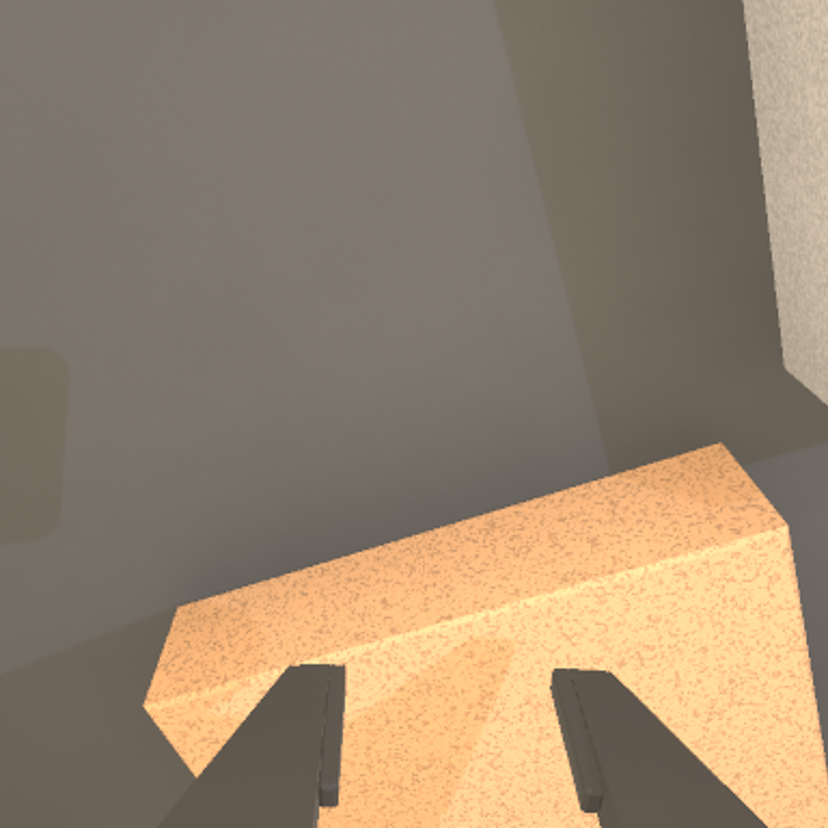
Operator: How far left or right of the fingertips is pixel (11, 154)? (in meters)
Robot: left: 0.067
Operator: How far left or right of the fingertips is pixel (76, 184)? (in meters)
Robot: left: 0.058
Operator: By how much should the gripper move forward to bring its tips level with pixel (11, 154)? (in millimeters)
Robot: 41
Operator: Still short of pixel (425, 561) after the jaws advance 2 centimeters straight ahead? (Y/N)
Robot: Y
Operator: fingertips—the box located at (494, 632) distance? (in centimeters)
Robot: 2.0
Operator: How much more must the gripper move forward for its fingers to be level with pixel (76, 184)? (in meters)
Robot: 0.041
